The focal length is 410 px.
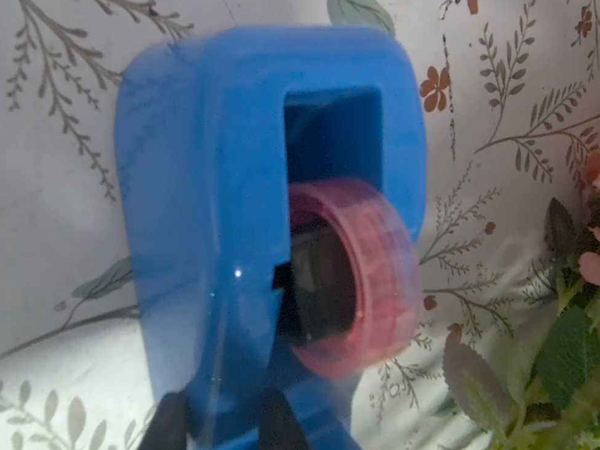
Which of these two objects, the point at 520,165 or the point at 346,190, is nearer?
the point at 346,190

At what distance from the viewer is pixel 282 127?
0.073 metres

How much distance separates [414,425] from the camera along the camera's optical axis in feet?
0.608

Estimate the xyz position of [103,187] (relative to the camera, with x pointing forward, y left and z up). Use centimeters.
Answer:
(9.3, 4.8, 0.8)

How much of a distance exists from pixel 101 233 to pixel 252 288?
0.148 ft

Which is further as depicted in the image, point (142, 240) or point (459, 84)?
point (459, 84)

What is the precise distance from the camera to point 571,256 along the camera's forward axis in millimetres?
223

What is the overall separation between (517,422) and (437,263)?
0.055 m

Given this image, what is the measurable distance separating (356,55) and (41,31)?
2.68 inches

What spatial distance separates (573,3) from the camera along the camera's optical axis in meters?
0.197

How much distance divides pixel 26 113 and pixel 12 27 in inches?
0.68

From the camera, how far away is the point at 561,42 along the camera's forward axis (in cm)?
19.7

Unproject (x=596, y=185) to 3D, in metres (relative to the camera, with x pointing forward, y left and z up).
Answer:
(0.202, -0.126, 0.018)

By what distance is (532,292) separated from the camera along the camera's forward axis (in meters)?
0.221

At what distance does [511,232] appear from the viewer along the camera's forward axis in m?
0.202

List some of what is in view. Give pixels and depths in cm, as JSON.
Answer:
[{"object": "blue dispenser", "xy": [213, 198], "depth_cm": 7.0}, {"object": "pink roll", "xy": [365, 288], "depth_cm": 8.4}]

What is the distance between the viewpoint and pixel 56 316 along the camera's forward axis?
0.093 meters

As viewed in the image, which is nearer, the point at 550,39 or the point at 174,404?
the point at 174,404
